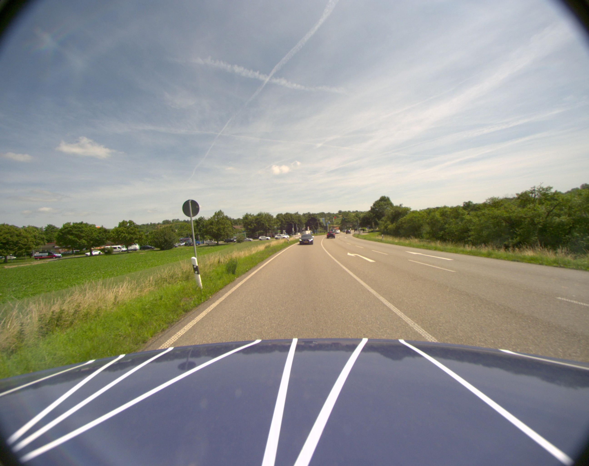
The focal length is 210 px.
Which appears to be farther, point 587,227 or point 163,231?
point 163,231

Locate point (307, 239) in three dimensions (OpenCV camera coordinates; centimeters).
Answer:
(160, 52, 2780)

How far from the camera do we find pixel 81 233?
53068mm

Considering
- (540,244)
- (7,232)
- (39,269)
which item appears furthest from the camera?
(7,232)

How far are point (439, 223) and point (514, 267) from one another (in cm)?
2267

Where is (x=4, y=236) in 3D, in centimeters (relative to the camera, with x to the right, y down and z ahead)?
(-7057, 16, 5009)

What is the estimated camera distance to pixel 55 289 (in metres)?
14.8

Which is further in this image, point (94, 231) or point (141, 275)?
point (94, 231)

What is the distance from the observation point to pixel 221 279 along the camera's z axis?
286 inches

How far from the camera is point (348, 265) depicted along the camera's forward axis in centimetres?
1031

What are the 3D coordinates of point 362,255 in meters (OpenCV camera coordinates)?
(4.46, 1.38, 13.90)

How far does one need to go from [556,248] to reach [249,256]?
847 inches

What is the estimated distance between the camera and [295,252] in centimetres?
1763

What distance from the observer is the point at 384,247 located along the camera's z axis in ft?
64.4

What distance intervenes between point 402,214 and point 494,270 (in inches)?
1584

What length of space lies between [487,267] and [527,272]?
111 centimetres

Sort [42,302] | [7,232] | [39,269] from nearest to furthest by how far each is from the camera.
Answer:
[42,302], [39,269], [7,232]

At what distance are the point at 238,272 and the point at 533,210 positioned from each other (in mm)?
22524

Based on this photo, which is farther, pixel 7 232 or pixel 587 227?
pixel 7 232

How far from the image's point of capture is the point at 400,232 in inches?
1716

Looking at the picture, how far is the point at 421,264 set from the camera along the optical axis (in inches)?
380

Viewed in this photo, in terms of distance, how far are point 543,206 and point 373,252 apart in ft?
42.4

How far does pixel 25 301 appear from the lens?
11293 millimetres
